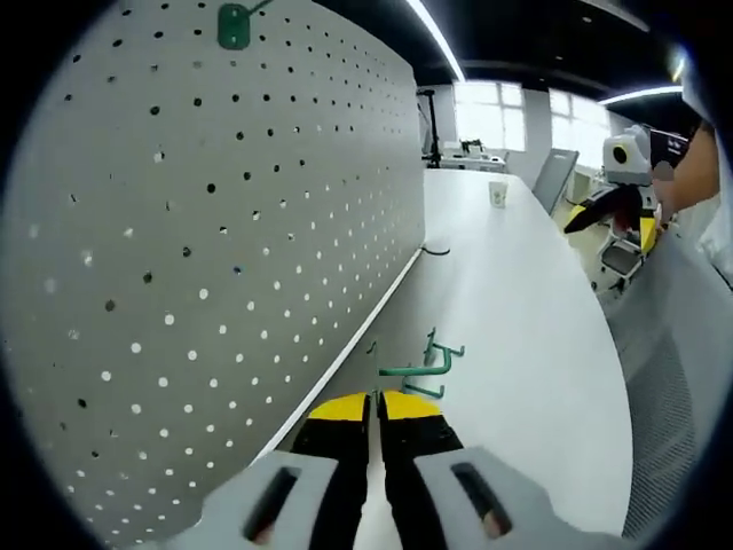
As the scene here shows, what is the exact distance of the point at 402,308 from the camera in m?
0.331

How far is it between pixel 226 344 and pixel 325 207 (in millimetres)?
132

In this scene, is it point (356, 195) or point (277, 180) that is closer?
point (277, 180)

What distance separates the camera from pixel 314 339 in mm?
212

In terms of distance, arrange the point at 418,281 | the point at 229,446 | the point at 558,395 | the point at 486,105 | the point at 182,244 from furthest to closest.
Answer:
the point at 486,105, the point at 418,281, the point at 558,395, the point at 229,446, the point at 182,244

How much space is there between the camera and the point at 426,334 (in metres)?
0.284

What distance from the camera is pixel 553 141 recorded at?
3.687m

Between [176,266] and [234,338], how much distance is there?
6.0 cm

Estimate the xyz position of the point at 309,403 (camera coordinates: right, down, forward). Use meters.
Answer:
(-0.060, 0.123, 0.214)

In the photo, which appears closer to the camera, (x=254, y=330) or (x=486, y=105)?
(x=254, y=330)

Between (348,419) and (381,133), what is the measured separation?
29.3cm

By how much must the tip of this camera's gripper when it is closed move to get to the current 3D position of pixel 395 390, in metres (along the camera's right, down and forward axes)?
(0.027, 0.058, 0.097)

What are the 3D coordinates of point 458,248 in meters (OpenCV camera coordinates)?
(0.184, -0.067, 0.478)

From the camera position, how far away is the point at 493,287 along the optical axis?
350mm

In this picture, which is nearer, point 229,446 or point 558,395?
point 229,446

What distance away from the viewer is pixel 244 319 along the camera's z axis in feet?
0.459

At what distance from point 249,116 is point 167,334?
0.133m

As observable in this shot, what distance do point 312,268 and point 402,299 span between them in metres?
0.184

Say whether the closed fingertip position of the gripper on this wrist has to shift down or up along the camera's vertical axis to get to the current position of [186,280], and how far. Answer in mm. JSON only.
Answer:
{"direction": "up", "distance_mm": 51}

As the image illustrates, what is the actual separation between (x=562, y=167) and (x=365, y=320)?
950mm

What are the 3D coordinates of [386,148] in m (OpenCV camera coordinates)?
(0.020, -0.168, 0.276)

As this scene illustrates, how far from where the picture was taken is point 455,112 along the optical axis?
432.0 centimetres

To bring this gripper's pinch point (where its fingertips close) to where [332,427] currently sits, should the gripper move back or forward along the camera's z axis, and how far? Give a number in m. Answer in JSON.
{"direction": "back", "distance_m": 0.051}

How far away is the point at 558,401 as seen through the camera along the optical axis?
0.545 feet

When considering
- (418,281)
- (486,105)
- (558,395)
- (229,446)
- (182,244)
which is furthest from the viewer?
(486,105)

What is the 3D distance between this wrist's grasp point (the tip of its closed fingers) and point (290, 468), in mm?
78

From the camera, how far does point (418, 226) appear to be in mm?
446
